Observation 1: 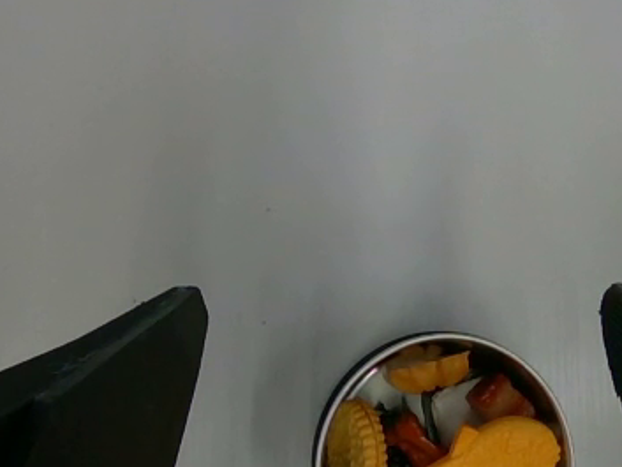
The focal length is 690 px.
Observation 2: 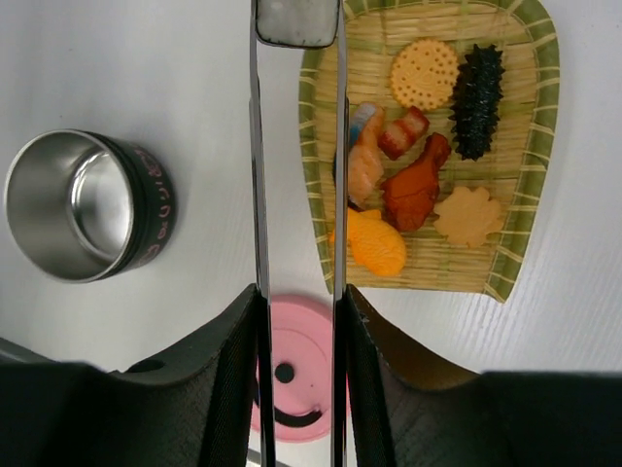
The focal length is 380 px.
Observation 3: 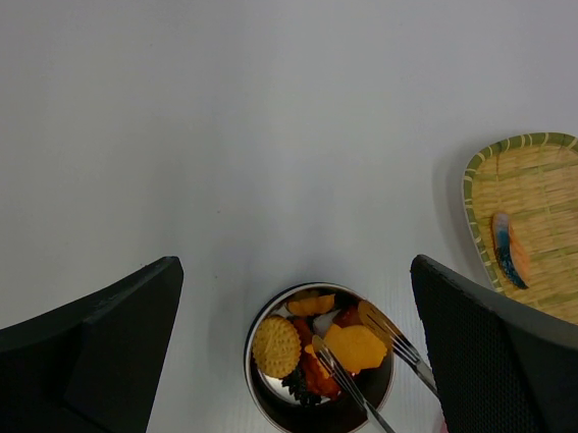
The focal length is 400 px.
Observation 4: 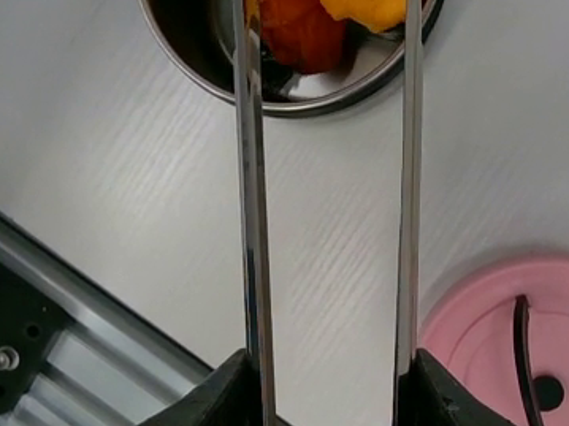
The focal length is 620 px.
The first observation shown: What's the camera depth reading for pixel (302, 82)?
394 millimetres
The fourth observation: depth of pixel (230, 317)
314 millimetres
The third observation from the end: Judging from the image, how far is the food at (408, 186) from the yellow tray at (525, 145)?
80 millimetres
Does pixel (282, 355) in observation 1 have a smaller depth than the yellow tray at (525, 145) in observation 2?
no
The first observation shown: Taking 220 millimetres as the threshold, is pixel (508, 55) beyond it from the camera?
yes
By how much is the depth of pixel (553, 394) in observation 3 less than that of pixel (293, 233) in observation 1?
318 millimetres
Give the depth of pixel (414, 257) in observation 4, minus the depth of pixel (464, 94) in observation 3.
-147 millimetres
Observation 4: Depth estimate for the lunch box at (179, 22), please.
272 millimetres
